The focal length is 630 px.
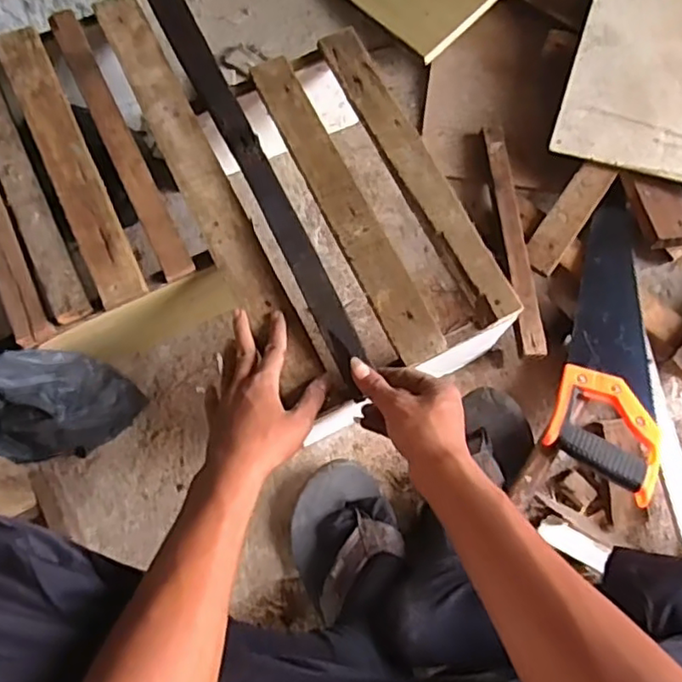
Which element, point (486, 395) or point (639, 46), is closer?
point (486, 395)

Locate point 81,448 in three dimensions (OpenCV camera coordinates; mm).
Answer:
(-287, 119, 720)

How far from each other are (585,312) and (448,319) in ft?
0.549

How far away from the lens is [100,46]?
74.2 centimetres

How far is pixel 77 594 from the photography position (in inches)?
16.77

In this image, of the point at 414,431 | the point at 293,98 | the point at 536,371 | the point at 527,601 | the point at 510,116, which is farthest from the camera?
the point at 510,116

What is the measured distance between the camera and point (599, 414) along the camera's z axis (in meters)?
0.749

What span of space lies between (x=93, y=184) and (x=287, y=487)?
392 millimetres

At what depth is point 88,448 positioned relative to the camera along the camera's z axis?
0.714 m

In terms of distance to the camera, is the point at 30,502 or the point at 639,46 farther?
the point at 639,46

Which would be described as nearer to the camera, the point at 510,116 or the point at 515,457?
the point at 515,457

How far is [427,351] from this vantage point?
604 mm

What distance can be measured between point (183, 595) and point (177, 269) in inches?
13.52

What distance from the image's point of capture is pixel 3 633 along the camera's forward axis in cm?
38.5

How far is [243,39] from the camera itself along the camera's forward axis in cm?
91.8

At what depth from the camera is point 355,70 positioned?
0.684 meters

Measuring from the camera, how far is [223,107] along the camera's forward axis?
0.667 meters

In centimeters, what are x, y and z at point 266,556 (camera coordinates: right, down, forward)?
(-8.2, 23.9, 71.7)

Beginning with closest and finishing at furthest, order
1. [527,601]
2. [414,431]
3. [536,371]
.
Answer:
1. [527,601]
2. [414,431]
3. [536,371]

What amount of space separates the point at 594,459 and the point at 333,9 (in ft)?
2.415

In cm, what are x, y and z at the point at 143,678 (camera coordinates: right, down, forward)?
(-10.4, 17.8, 34.8)

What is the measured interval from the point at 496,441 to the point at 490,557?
292 mm

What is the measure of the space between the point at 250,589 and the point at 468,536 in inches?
14.08
